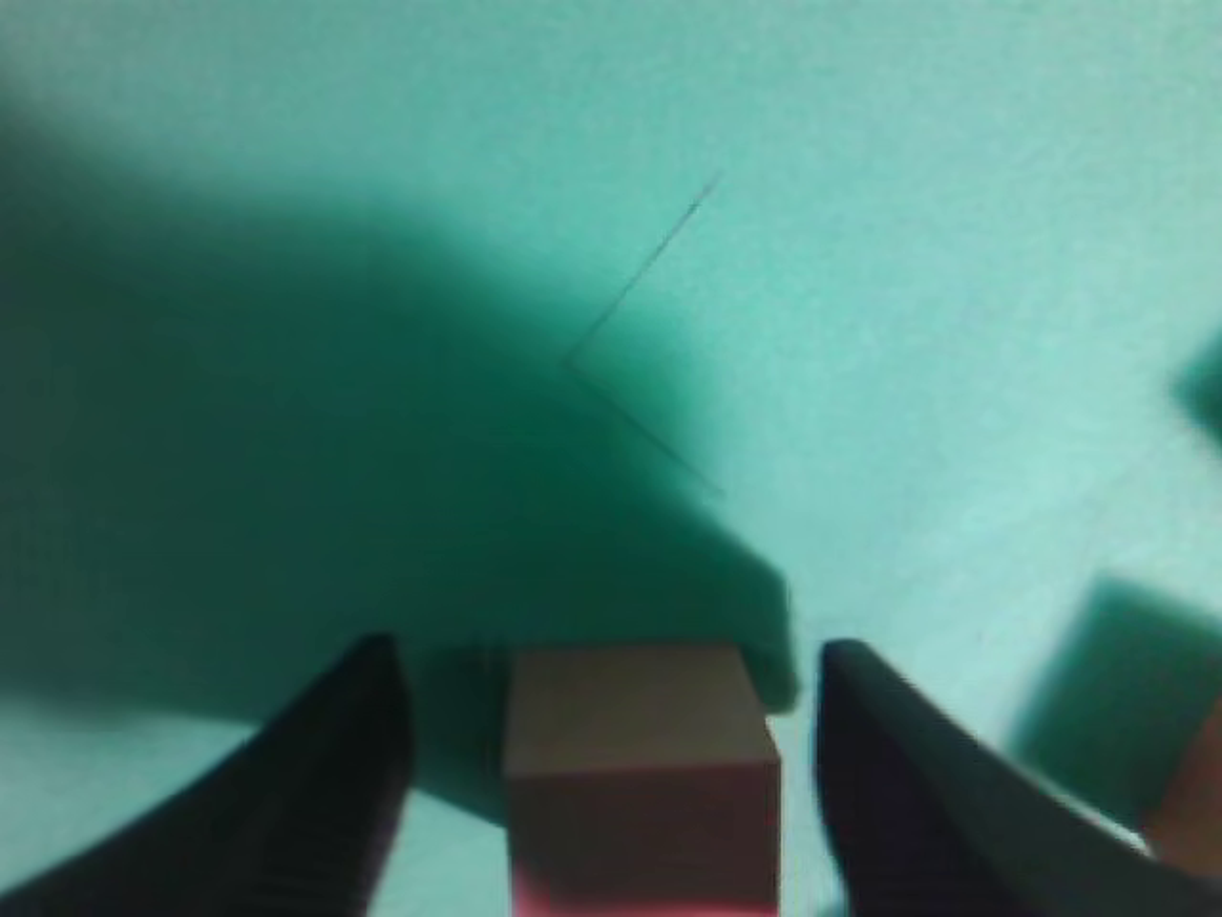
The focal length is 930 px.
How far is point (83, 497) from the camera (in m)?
0.124
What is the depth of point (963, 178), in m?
0.118
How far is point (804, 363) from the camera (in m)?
0.122
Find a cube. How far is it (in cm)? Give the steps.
Position in the image: (642, 763)
Opposite edges: (506, 781), (778, 781)
Size in the image = 778 − 506 = 272 px
Physical size ≈ 2.8 cm
Distance = focal length × physical size ÷ size in the image = 930 × 2.8 ÷ 272 = 9.6 cm
